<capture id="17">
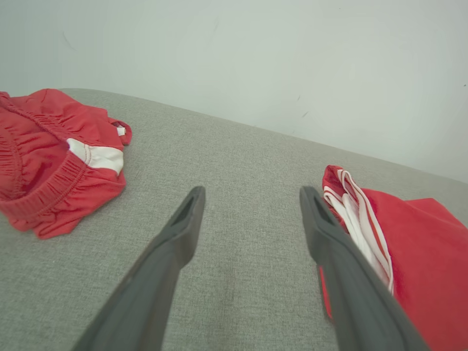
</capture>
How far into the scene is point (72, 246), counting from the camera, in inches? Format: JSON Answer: {"answer_in": 6.9}
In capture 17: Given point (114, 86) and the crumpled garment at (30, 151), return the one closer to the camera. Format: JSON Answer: {"answer": "crumpled garment at (30, 151)"}
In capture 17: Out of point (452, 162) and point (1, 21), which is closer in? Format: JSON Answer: {"answer": "point (1, 21)"}
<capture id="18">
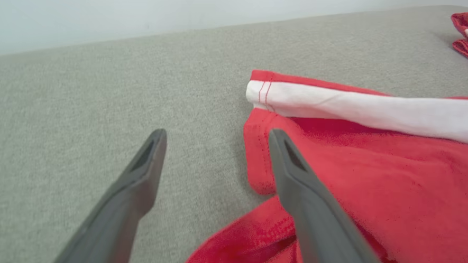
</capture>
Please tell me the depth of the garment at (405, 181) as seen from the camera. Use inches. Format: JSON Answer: {"answer_in": 5.4}
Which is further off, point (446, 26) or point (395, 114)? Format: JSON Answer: {"answer": "point (446, 26)"}
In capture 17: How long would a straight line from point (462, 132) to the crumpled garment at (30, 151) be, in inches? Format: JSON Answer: {"answer_in": 35.7}
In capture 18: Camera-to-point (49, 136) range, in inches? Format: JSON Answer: {"answer_in": 6.9}
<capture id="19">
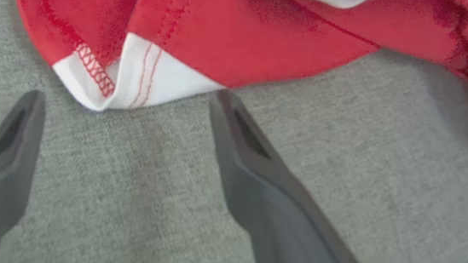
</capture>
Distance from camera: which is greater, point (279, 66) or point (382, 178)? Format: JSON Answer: {"answer": "point (382, 178)"}
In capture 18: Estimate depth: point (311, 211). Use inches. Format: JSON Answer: {"answer_in": 2.9}
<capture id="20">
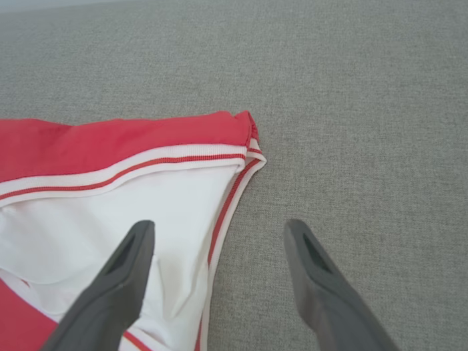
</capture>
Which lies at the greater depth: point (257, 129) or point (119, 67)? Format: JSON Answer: {"answer": "point (119, 67)"}
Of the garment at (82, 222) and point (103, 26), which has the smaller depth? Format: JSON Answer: {"answer": "garment at (82, 222)"}
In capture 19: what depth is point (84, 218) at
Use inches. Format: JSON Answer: {"answer_in": 4.1}
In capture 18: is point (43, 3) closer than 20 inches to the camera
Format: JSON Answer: {"answer": true}
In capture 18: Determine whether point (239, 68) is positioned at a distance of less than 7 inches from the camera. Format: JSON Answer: {"answer": false}
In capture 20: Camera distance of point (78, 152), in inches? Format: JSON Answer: {"answer_in": 7.9}
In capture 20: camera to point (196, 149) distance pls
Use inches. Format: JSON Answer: {"answer_in": 7.1}
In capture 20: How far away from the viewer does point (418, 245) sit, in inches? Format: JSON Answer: {"answer_in": 6.6}
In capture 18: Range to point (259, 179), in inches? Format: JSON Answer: {"answer_in": 6.3}
